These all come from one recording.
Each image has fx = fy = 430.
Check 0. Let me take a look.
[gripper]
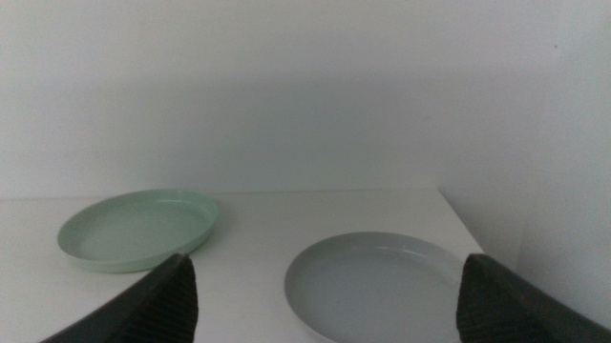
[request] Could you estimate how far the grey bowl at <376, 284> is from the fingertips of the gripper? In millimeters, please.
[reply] 337 millimeters
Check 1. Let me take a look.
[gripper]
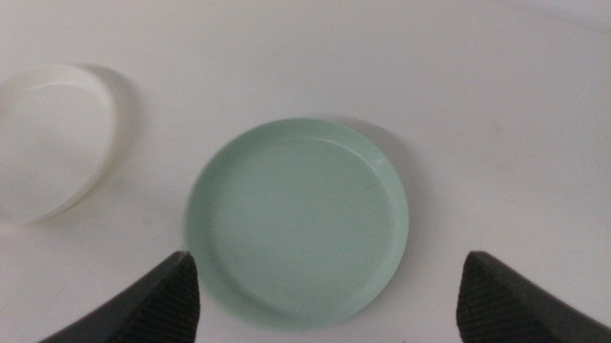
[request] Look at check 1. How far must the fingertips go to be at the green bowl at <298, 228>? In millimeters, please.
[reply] 253 millimeters
